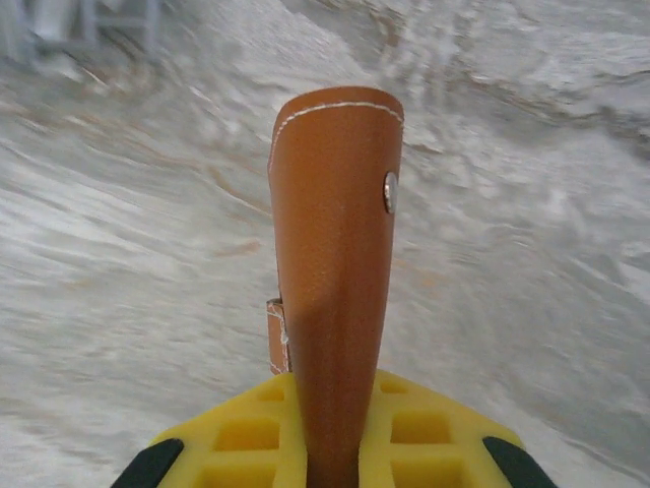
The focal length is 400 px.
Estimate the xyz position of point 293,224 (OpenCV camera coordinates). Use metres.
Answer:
(-0.005, -0.003, 0.061)

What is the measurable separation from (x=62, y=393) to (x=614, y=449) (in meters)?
0.28

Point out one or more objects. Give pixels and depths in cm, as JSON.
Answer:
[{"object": "tan leather card holder", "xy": [335, 203], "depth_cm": 5.8}]

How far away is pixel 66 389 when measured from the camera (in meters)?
0.18

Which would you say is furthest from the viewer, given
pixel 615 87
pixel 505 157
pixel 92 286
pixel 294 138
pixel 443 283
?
pixel 615 87

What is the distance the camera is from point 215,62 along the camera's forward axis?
0.23 m

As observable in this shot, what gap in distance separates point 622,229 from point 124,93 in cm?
30.7

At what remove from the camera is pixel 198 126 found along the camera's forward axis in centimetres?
22.4

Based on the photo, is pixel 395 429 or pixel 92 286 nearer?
pixel 395 429

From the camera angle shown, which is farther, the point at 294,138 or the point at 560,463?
the point at 560,463

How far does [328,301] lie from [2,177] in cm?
22.6

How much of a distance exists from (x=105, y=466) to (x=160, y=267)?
0.306ft

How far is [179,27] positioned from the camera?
9.34 inches

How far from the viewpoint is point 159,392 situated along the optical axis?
18.8 centimetres

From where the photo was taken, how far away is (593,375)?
0.710ft

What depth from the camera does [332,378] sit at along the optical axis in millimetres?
60

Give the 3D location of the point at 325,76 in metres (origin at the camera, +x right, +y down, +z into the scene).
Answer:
(-0.001, -0.102, 0.241)

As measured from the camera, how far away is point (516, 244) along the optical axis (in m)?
0.23
